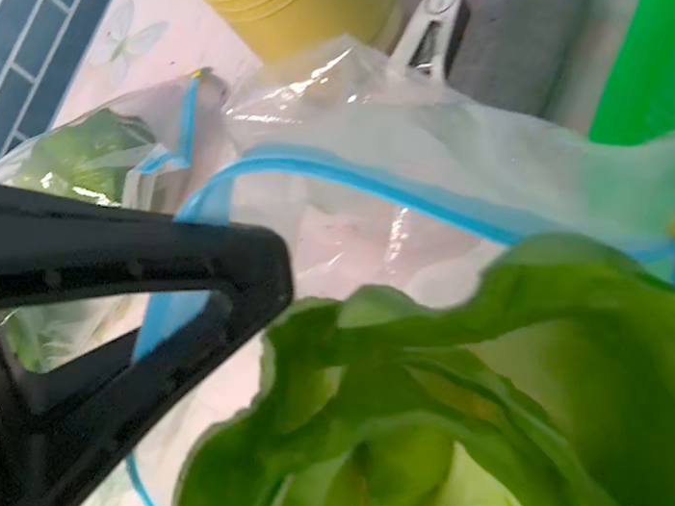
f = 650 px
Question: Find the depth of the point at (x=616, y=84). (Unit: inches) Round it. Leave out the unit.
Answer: 12

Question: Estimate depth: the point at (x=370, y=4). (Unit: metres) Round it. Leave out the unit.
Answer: 0.44

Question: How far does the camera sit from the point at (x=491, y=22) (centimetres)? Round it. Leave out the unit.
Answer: 43

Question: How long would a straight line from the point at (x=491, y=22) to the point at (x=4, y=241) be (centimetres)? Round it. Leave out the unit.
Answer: 38

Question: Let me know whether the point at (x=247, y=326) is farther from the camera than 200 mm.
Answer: no

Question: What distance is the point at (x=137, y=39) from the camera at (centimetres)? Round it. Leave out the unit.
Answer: 68

